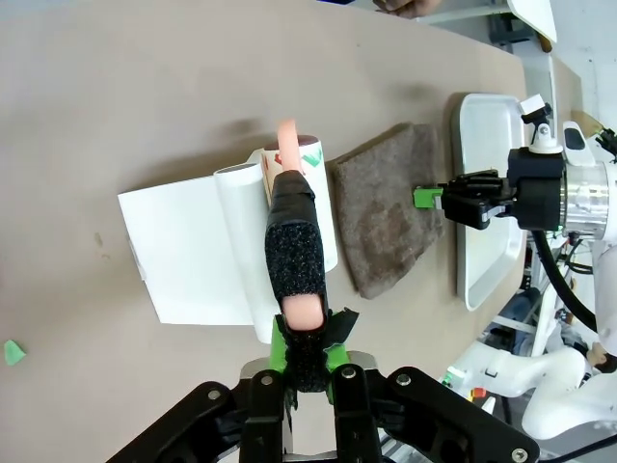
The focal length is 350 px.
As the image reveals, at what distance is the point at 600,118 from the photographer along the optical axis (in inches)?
95.33

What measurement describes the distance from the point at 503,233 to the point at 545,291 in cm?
143.8

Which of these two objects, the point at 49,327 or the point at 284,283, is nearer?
the point at 284,283

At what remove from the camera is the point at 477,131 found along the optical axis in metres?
0.526

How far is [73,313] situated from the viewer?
0.664 ft

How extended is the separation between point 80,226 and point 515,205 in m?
0.374

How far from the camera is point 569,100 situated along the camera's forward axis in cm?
165.6

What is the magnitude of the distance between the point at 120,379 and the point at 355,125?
32.0 cm

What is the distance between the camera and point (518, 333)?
209.3 cm

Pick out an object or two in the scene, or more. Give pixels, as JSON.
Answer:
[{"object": "green scrap", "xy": [12, 352]}]

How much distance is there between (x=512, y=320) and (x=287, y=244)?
2279 millimetres

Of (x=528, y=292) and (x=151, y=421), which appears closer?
(x=151, y=421)

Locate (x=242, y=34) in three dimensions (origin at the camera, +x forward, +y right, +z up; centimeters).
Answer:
(24.3, -6.0, 17.5)

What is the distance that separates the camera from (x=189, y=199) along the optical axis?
0.652 feet

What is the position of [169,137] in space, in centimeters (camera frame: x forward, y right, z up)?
(22.7, -10.5, 8.0)

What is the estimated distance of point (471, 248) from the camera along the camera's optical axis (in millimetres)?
576

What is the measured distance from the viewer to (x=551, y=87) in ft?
4.537

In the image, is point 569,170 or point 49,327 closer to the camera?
point 49,327
